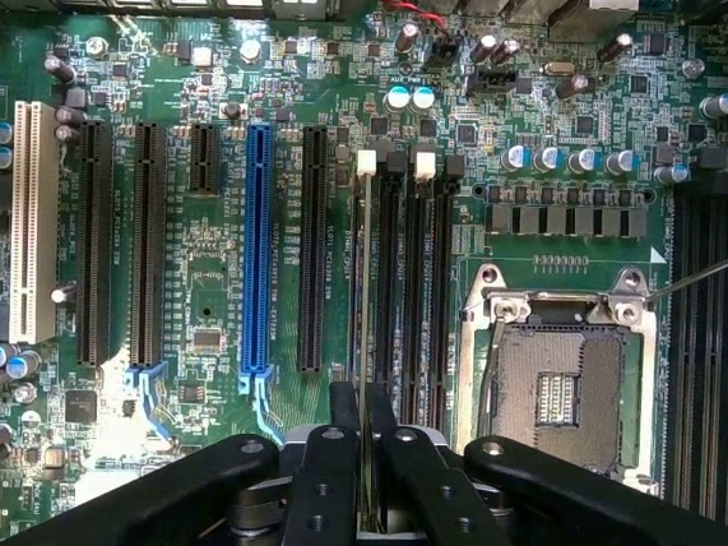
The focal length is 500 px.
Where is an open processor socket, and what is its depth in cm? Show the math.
Pixel: (562, 393)
Opposite edges: (457, 376), (655, 379)
Apparent size = sqrt((655 - 457)**2 + (379 - 376)**2) = 198 px
Physical size ~ 7.7 cm
Depth = focal length * physical size / apparent size = 500 * 7.7 / 198 = 19.4 cm
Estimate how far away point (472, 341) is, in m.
0.190
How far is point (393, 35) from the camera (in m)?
0.191
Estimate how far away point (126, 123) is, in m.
0.190
